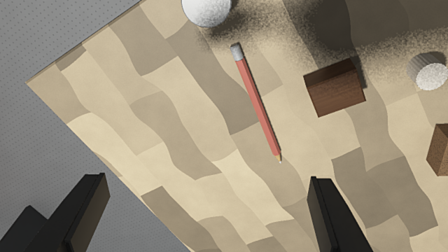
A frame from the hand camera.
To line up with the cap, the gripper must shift right.
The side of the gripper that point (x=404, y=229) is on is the right.
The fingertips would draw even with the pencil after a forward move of 162 millimetres.
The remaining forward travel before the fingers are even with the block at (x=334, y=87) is 141 millimetres.
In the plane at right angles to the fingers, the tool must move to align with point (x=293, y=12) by 58 millimetres right and 35 millimetres up.
